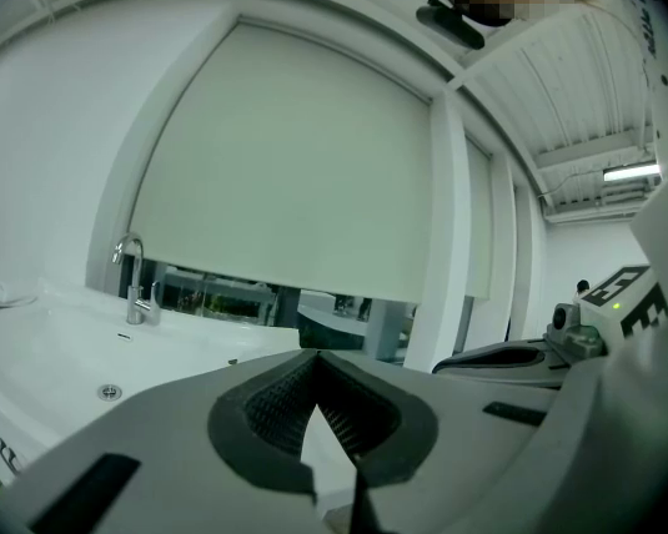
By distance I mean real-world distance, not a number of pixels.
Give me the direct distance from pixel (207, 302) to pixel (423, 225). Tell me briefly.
Between pixel (207, 302) and pixel (423, 225), the distance is 157.0 cm.

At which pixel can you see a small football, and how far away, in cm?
I can't tell, because I don't see any small football.

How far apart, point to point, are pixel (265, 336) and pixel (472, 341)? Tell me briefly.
Pixel (265, 336) and pixel (472, 341) sit about 207.6 cm from each other.

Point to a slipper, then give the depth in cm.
This photo doesn't show any slipper.

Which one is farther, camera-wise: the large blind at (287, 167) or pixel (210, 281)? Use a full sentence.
Of the large blind at (287, 167) and pixel (210, 281), the one farther from the camera is pixel (210, 281).

